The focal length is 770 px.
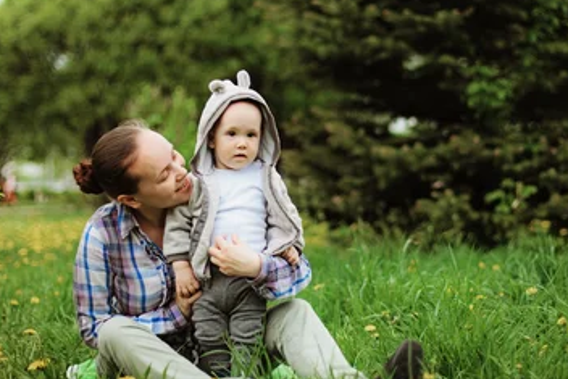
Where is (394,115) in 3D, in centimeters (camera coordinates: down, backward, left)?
(-64, -661, -95)

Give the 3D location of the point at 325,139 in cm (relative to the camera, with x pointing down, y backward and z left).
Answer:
(-45, -691, -37)

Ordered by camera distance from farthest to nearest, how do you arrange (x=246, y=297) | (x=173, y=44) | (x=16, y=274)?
(x=173, y=44) > (x=16, y=274) > (x=246, y=297)

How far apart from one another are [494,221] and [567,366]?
3.31 metres

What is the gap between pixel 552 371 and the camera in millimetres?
2714

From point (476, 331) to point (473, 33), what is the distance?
12.7ft

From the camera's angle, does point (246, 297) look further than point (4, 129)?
No

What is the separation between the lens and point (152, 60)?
17.9 metres

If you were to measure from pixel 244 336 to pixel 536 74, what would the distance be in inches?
168

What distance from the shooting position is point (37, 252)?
7.98 m

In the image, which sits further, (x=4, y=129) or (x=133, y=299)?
(x=4, y=129)

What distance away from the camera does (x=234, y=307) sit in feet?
9.50

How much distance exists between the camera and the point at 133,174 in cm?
284

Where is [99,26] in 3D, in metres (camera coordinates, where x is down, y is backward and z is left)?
(-3.88, -18.38, 4.39)

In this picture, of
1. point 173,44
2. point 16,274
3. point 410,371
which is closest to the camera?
point 410,371

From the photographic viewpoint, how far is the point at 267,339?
9.66ft

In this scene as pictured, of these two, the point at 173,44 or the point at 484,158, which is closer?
the point at 484,158

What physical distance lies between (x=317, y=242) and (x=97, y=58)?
1191 centimetres

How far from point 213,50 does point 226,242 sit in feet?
51.6

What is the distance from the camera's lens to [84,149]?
21098 mm

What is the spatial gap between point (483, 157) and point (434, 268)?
5.49ft

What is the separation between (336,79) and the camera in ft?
21.8

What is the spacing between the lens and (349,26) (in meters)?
6.08
